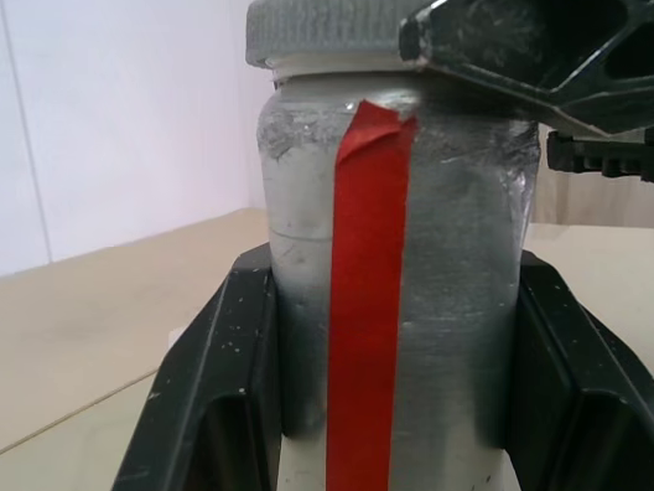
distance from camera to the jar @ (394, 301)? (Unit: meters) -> 0.064 m
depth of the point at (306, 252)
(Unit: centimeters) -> 6.8 cm
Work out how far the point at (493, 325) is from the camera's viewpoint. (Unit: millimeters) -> 69 mm
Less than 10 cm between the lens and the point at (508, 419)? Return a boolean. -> true
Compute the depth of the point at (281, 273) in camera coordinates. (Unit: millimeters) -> 73 mm
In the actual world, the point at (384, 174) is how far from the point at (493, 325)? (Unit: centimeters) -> 2.8 cm
